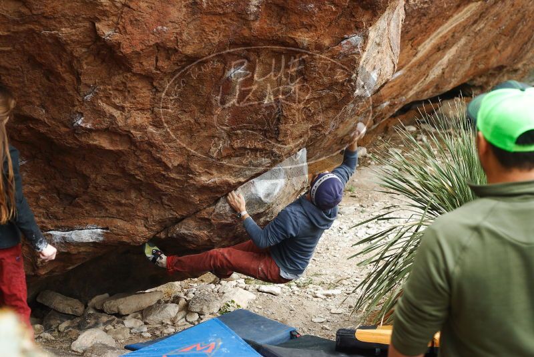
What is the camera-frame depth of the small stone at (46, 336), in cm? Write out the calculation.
Opposite edges: (38, 335), (55, 339)
Real size across the view ~ 13.9 cm
Size in the image = sqrt((55 - 38)**2 + (339 - 335)**2) = 17 px
Focal length ~ 590 px
Distance = focal length * real size / size in the image = 590 * 13.9 / 17 = 482.4 cm
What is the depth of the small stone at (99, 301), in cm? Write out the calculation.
Opposite edges: (105, 293), (94, 309)
Real size across the view ~ 17.8 cm
Size in the image = sqrt((105 - 94)**2 + (309 - 293)**2) = 19 px
Distance = focal length * real size / size in the image = 590 * 17.8 / 19 = 552.7 cm
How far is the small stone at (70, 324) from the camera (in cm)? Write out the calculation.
Opposite edges: (58, 326), (81, 319)
Real size across the view ~ 20.6 cm
Size in the image = sqrt((81 - 58)**2 + (326 - 319)**2) = 24 px
Distance = focal length * real size / size in the image = 590 * 20.6 / 24 = 506.4 cm
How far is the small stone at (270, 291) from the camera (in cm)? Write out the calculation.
Opposite edges: (257, 287), (281, 292)
Real size across the view ~ 23.9 cm
Size in the image = sqrt((281 - 257)**2 + (292 - 287)**2) = 25 px
Distance = focal length * real size / size in the image = 590 * 23.9 / 25 = 564.0 cm
